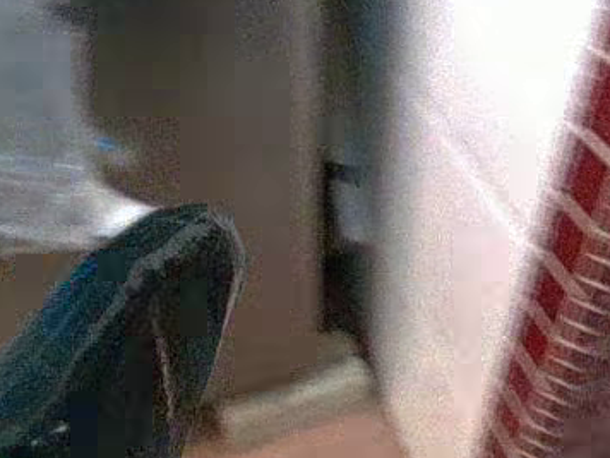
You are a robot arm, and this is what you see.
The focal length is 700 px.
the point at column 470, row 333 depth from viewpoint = 0.575 metres
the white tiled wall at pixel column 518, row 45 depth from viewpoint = 0.416 metres
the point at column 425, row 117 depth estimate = 0.585 metres
